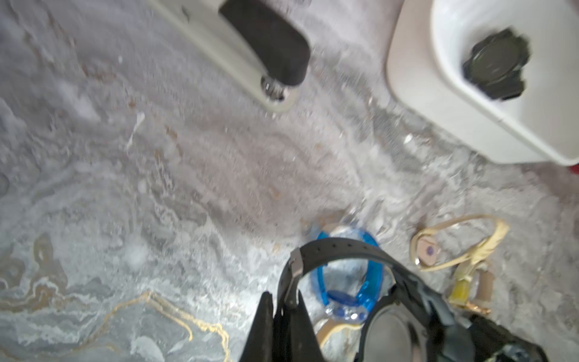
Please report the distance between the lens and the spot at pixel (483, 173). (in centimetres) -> 26.6
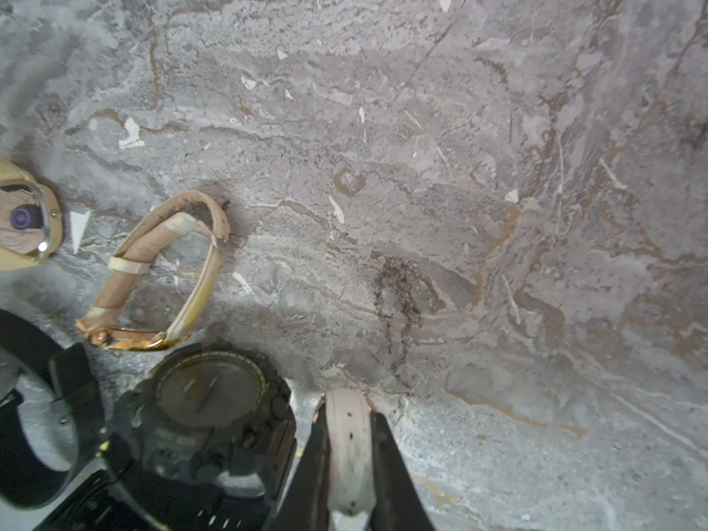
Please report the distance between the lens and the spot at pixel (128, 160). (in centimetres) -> 14.3
